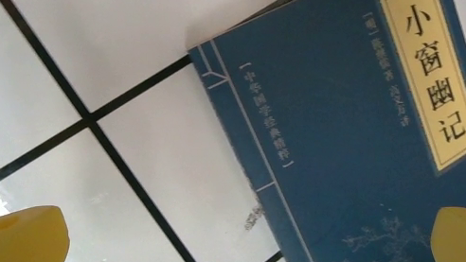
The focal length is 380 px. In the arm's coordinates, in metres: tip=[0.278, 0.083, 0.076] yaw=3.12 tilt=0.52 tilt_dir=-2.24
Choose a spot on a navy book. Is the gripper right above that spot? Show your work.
Navy book: at (369, 144)
Spot straight below the gripper: (195, 161)
Error right in the image ≈ 0.079 m
Error up in the image ≈ 0.005 m
Image right, in the arm's axes = (cos(yaw), sin(yaw)) = (cos(3.12), sin(3.12)) = (-1.000, 0.022)
Image up, in the arm's axes = (-sin(yaw), cos(yaw)) = (-0.022, -1.000)
Move = error right · image right + error up · image up = 0.079 · (-1.000, 0.022) + 0.005 · (-0.022, -1.000) = (-0.079, -0.003) m
New position = tip + move = (0.278, 0.083) + (-0.079, -0.003) = (0.199, 0.080) m
Distance to move = √((-0.079)² + (-0.003)²) = 0.079 m
Lined up (within 0.02 m)? 0.079 ≥ 0.02, so no
